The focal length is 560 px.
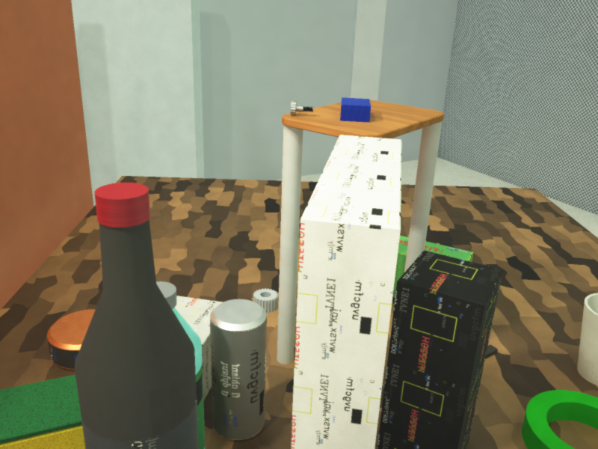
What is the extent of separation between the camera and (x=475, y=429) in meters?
0.58

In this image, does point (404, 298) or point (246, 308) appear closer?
point (404, 298)

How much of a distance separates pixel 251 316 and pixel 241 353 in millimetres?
35

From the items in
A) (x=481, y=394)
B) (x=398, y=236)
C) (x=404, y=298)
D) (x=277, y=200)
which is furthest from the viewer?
(x=277, y=200)

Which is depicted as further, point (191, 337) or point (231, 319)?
point (231, 319)

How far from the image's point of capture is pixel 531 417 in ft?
1.84

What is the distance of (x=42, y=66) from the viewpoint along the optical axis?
104.4 cm

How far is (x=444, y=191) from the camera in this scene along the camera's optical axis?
50.76 inches

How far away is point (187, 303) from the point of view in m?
0.65

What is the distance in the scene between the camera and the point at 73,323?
66.7cm

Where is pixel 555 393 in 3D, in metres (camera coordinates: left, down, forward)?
(-0.276, 0.182, 0.598)

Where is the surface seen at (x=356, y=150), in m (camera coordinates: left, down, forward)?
(-0.041, -0.053, 0.398)

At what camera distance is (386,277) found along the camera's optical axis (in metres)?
0.28

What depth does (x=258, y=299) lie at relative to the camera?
76.8 cm

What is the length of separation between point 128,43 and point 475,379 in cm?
213.7

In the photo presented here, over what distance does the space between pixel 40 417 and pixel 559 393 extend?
1.725 ft

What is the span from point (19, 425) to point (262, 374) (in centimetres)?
22.4
